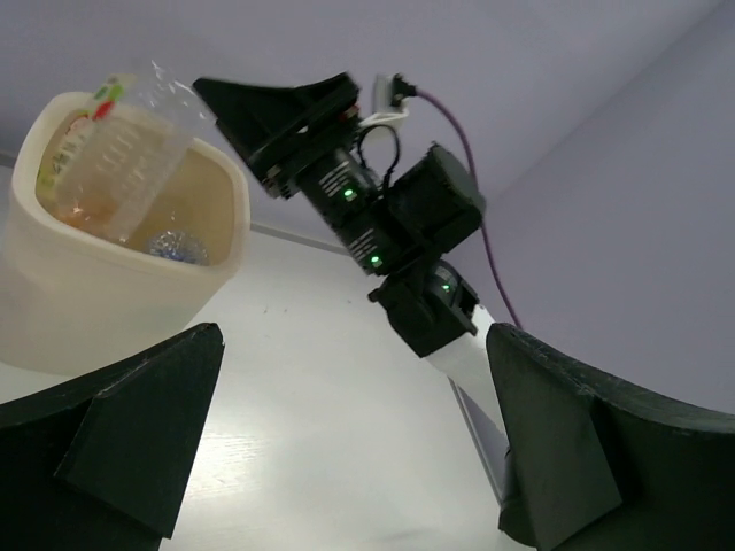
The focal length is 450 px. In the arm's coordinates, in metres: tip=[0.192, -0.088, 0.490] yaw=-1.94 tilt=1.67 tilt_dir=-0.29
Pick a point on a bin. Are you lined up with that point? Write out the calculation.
Bin: at (87, 301)
Spot straight below the gripper: below the image
Offset right in the image ≈ -0.091 m
Offset up in the image ≈ 0.190 m
Image right, in the arm's axes = (cos(yaw), sin(yaw)) = (cos(-1.94), sin(-1.94)) = (-0.361, -0.933)
Image up, in the arm's axes = (-sin(yaw), cos(yaw)) = (0.933, -0.361)
Move = offset right × image right + offset up × image up = -0.091 × (-0.361, -0.933) + 0.190 × (0.933, -0.361) = (0.210, 0.016) m
Target = tip + move = (0.192, -0.088) + (0.210, 0.016) = (0.402, -0.072) m
Length of the move = √(0.210² + 0.016²) = 0.211 m
Lined up (within 0.02 m)? 0.211 ≥ 0.02, so no
